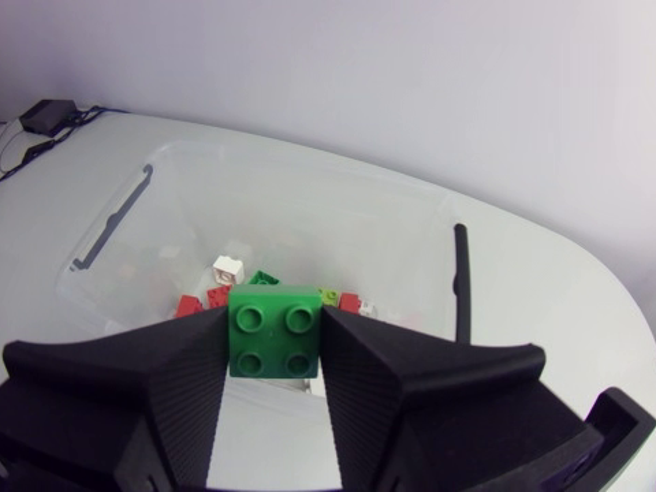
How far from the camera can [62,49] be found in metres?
0.49

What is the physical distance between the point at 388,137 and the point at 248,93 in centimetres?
26.9

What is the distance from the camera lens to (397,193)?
25.4cm

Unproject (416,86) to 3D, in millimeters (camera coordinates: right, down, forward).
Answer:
(142, -236, 415)

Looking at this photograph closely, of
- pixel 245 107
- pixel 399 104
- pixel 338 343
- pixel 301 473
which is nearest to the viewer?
pixel 338 343

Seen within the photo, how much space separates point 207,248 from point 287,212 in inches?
5.03

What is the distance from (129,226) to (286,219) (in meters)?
0.15

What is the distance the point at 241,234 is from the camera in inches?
12.97

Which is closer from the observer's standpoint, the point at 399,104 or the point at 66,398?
the point at 66,398

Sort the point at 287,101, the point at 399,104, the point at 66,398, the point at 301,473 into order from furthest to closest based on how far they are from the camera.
the point at 287,101 → the point at 399,104 → the point at 301,473 → the point at 66,398

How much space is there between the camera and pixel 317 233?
1.002ft

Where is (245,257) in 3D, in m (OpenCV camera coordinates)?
(-0.097, 0.014, 0.357)

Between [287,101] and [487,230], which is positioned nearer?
[487,230]

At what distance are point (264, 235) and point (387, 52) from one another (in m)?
0.32

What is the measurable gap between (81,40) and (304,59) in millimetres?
615

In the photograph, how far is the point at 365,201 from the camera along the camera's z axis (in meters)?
0.27

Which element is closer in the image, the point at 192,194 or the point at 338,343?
the point at 338,343

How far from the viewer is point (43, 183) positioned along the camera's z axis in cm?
45.3

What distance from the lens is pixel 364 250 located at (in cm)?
30.7

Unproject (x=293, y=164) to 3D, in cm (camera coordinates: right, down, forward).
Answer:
(-2.9, -6.9, 25.6)

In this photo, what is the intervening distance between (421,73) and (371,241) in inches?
11.19

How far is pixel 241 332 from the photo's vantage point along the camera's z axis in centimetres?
9.1

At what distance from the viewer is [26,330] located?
0.915 feet
